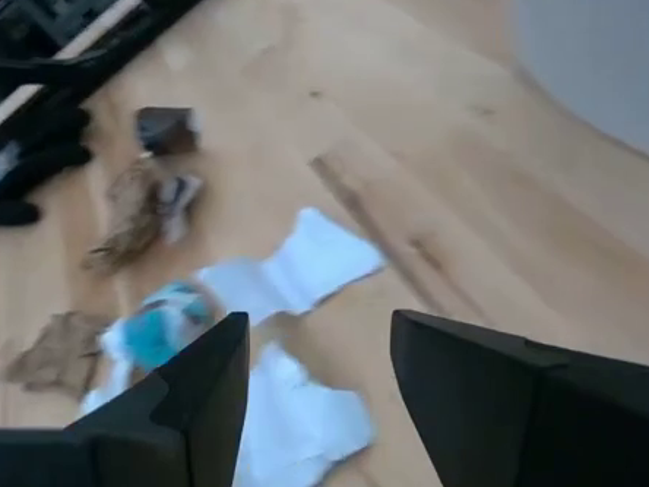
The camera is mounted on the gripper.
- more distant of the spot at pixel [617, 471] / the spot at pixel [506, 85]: spot at pixel [506, 85]
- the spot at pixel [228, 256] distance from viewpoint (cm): 32.5
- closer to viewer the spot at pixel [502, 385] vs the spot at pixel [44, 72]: spot at pixel [502, 385]
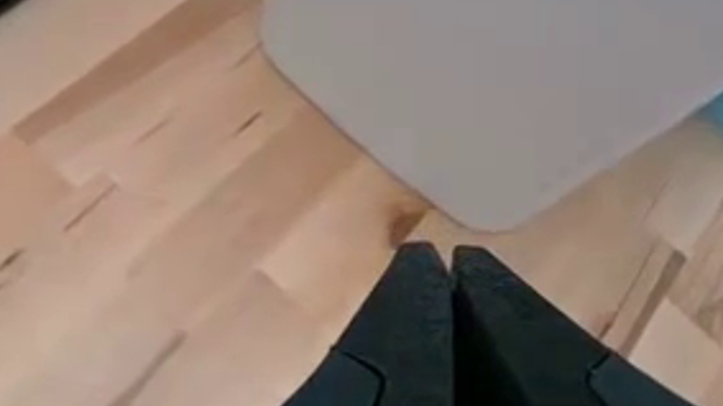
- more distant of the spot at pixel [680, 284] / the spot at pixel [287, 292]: spot at pixel [680, 284]
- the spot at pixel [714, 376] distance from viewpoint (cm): 46.0
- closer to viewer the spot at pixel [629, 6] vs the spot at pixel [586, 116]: spot at pixel [629, 6]
